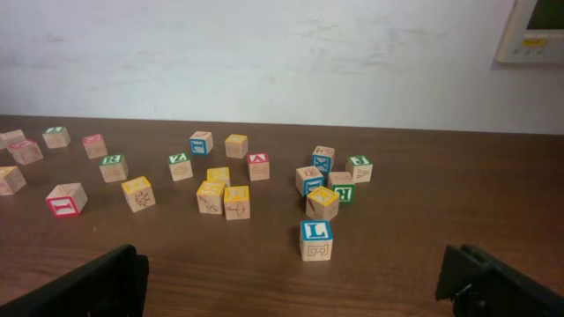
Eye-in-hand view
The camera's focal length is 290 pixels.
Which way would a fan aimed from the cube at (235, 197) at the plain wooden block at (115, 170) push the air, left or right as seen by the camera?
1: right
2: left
2
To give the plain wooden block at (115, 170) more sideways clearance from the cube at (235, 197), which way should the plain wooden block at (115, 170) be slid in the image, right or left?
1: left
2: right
1
